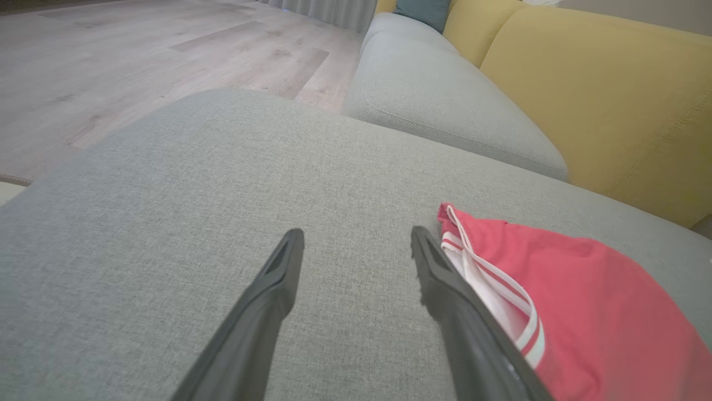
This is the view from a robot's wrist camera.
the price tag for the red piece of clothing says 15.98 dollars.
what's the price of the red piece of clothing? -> 15.98 dollars
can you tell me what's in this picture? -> a two-fingered gripper is over a grey sofa with yellow back cushions, next to a red piece of fabric with white striped trim, with a wood-look floor behind.
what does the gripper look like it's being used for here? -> picking up clothing from a sofa
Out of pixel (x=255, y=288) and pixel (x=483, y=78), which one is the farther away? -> pixel (x=483, y=78)
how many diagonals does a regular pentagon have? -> five
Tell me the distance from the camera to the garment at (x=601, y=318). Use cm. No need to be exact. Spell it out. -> seventeen centimetres
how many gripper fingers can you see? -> there are two gripper fingers.
